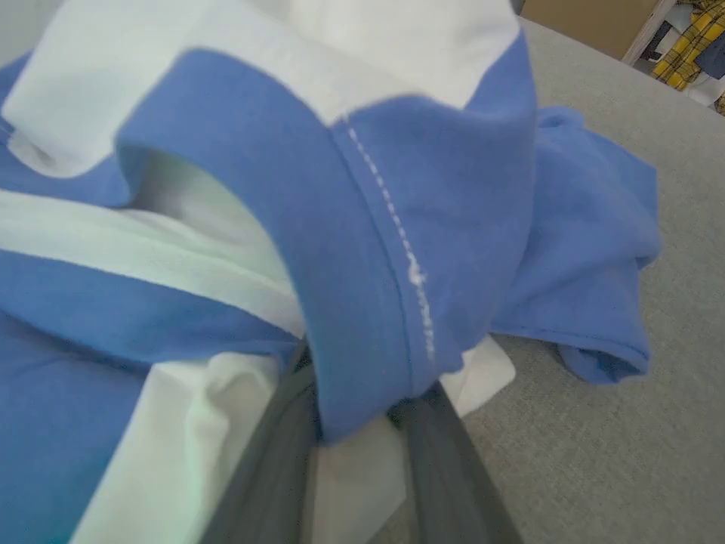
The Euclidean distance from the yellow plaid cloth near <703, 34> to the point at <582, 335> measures 132.3cm.
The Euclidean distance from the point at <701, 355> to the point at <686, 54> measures 126.5cm.
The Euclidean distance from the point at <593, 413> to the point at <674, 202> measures 16.8cm.
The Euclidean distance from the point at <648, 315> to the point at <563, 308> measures 8.2cm.
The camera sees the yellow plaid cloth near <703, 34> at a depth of 89.8cm.
